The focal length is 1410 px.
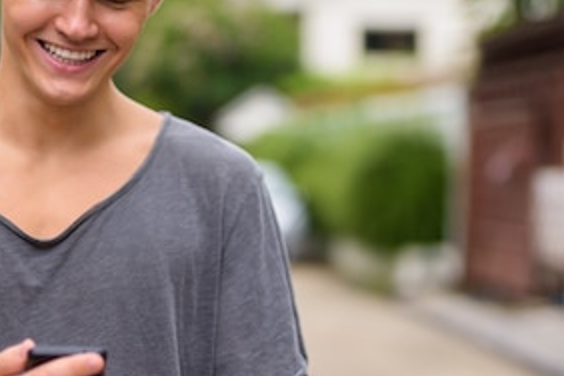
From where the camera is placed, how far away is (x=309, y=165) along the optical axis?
25091 mm

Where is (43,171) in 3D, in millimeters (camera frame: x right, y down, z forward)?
(-305, -22, 1784)

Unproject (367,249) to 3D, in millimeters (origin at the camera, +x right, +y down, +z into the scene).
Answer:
(1203, 868, 20235)

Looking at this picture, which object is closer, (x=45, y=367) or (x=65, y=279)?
(x=45, y=367)

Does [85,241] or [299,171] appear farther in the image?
[299,171]

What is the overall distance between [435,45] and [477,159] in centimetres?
1827

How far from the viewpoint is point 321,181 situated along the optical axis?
23350 millimetres

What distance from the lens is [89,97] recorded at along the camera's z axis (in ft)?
5.85

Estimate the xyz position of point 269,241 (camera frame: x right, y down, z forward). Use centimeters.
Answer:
(-2, 7, 186)

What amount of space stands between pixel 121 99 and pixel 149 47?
37.6 m

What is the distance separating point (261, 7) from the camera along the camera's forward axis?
38.4 m

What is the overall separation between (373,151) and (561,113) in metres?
3.97

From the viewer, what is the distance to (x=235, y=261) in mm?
1822

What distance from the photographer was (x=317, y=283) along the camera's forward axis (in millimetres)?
21405

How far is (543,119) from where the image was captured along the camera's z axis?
16707 millimetres

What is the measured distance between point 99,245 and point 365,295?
17927mm

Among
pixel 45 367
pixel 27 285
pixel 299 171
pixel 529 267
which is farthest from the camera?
pixel 299 171

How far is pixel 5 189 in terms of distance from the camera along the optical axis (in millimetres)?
1753

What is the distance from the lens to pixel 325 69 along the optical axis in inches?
1461

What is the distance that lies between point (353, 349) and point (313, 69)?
23938 mm

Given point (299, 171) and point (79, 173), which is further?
point (299, 171)

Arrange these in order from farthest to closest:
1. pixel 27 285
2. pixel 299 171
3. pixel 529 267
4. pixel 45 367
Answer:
pixel 299 171
pixel 529 267
pixel 27 285
pixel 45 367

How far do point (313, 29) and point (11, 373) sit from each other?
1422 inches
